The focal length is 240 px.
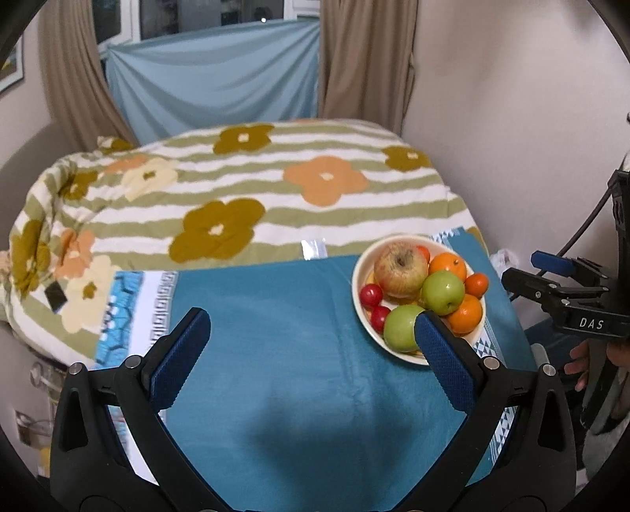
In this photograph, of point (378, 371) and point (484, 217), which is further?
point (484, 217)

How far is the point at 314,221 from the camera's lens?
69.1cm

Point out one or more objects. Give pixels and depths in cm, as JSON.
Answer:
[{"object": "teal cloth", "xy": [283, 354], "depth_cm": 26.3}, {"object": "small red fruits", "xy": [371, 294], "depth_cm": 28.4}]

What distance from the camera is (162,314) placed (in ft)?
0.92

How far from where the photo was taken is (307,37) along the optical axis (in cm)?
101.2

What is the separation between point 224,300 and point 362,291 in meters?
0.18

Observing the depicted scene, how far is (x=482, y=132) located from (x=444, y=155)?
278 mm

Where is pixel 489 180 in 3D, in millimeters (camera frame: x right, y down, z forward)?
(703, -243, 761)

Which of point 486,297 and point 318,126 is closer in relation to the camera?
point 486,297

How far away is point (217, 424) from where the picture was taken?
0.20 m

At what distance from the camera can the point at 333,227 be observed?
26.75 inches

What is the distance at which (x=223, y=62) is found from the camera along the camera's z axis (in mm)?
1019

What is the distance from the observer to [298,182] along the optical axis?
791mm

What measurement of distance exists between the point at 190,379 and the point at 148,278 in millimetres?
178

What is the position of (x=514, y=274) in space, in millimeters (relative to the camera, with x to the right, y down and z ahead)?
(166, 28, 147)

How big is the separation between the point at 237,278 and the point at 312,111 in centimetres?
137.2

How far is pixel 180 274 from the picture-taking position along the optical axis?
330 millimetres

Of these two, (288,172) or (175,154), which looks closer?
(288,172)
